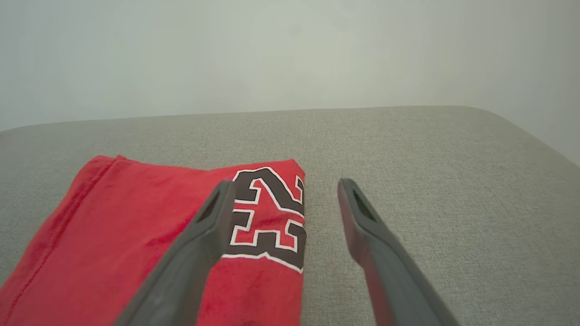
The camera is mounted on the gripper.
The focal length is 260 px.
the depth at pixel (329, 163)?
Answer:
0.302 meters
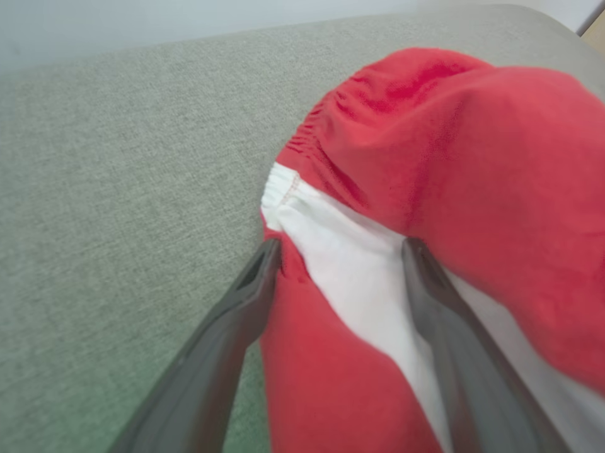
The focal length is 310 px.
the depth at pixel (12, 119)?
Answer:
0.143 meters
